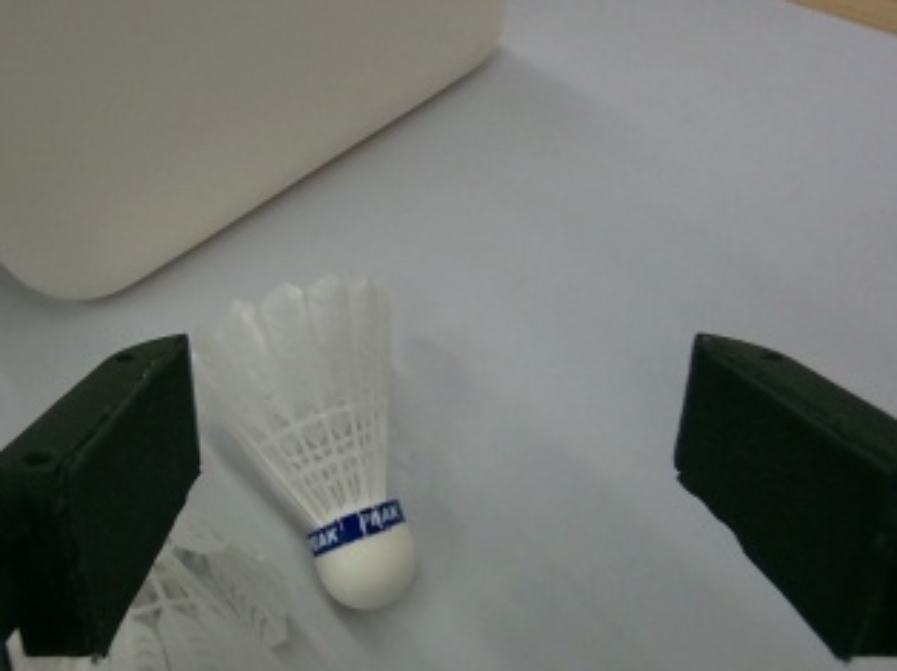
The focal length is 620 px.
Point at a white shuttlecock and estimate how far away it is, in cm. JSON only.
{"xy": [295, 352], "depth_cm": 15.4}
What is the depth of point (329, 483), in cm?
15.4
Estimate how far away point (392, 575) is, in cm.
15.1
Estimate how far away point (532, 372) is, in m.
0.200
